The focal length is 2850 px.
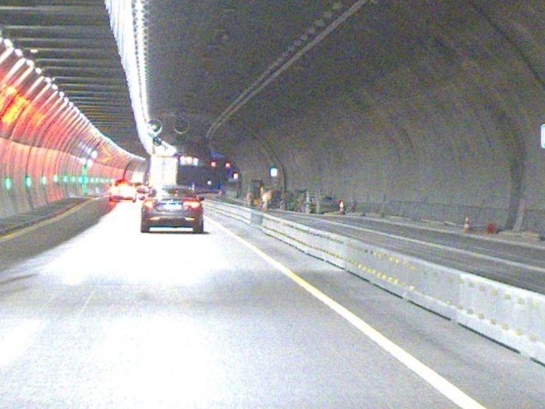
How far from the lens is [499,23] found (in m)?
77.0

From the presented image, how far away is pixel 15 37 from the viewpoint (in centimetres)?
7474

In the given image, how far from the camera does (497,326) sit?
29.3 meters

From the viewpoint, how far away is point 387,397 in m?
20.2
